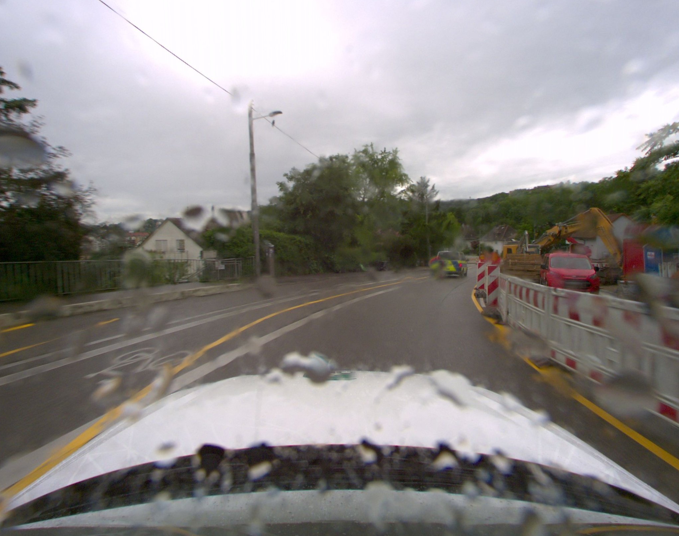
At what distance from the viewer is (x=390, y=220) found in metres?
38.5

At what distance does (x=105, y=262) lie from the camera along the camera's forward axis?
9920 millimetres

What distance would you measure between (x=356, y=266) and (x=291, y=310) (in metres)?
19.5

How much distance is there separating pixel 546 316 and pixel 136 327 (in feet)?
23.0

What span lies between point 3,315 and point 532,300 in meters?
9.79

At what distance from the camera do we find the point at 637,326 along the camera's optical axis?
10.8 feet

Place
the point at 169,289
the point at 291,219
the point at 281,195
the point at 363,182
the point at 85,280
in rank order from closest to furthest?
the point at 85,280, the point at 169,289, the point at 291,219, the point at 281,195, the point at 363,182

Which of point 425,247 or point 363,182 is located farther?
point 425,247

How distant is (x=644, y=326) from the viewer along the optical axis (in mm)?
3222

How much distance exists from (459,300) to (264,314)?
6.39 meters

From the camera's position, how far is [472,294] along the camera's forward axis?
497 inches

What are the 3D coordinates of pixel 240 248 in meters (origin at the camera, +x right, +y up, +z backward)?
(-4.88, 0.95, -15.51)

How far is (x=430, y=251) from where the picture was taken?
50.7 meters

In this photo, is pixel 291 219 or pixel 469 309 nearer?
pixel 469 309

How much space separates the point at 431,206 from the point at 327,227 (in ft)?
124

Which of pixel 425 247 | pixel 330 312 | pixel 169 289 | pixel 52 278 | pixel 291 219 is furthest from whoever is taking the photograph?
pixel 425 247

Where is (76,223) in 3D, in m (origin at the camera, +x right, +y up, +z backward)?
(-9.48, 1.60, -11.06)

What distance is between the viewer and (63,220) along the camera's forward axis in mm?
9506

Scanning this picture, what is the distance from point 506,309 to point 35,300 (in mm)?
11663

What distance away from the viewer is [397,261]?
39.1 m

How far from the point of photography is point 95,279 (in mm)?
9709

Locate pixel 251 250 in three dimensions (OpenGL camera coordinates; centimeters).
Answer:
(-450, 88, -1622)

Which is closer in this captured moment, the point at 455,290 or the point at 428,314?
the point at 428,314
